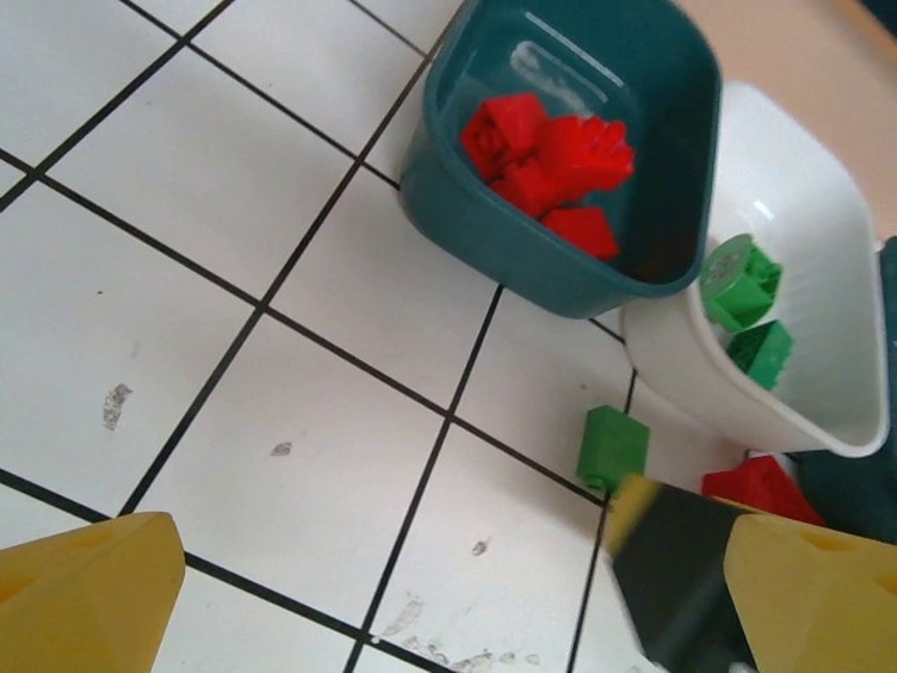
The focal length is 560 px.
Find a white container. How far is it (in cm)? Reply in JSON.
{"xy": [782, 189], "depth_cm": 42.7}
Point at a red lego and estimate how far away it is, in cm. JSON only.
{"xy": [496, 139], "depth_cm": 30.3}
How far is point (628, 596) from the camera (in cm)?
18.9
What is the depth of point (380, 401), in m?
0.252
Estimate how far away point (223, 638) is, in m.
0.195
